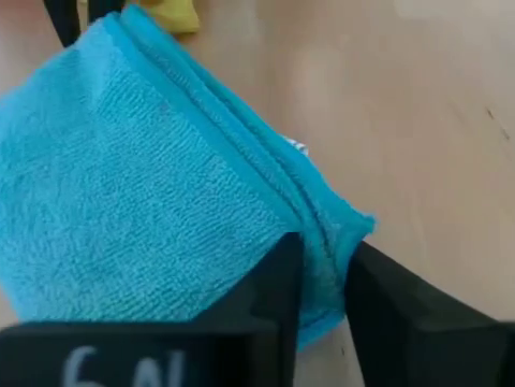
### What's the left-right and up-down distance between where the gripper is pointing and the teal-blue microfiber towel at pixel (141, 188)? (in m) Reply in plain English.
Go 0.063m to the left and 0.015m up.

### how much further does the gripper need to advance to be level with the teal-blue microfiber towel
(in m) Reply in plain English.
Looks like 0.017m.

